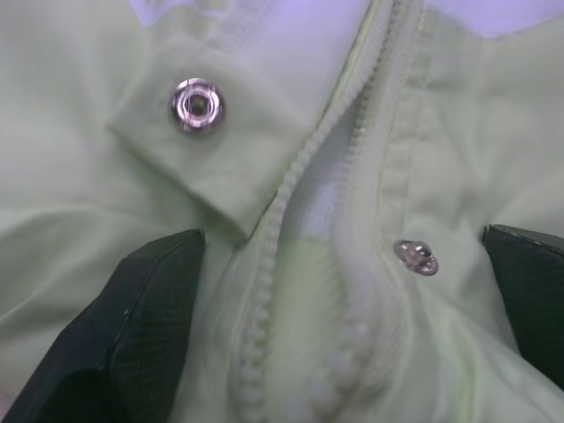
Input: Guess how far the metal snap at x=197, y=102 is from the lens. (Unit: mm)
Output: 90
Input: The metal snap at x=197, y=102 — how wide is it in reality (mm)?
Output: 11
